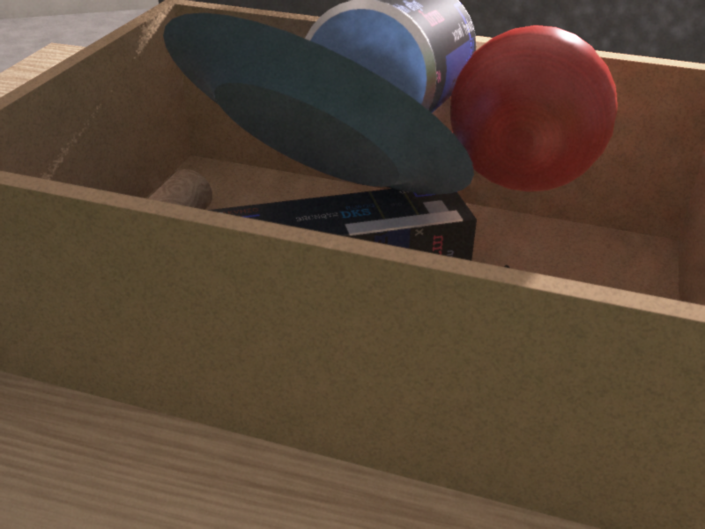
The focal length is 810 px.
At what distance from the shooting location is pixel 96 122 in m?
0.500

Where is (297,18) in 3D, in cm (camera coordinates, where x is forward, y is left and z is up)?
(54.1, 3.7, 16.4)

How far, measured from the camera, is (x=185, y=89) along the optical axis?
0.598m

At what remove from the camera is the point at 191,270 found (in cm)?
34.7

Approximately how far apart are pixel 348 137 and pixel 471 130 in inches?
2.43

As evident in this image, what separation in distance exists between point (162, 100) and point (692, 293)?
36.9cm

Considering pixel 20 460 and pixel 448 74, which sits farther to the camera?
pixel 448 74

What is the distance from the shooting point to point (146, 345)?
1.257 feet

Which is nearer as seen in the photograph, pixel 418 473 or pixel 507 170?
pixel 418 473

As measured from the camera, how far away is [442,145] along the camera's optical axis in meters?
0.401

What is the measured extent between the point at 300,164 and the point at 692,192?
271 mm

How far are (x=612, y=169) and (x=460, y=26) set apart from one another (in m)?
0.148

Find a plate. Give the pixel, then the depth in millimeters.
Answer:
(317, 105), 388 millimeters

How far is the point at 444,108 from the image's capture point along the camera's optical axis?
0.542 metres

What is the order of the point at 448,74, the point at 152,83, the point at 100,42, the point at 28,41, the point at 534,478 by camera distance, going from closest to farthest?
the point at 534,478
the point at 448,74
the point at 100,42
the point at 152,83
the point at 28,41

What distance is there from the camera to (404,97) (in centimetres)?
36.9

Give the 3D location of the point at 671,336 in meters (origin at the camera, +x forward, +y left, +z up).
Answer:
(0.291, -0.114, -0.026)

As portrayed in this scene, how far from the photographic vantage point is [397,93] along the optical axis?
36.7 cm
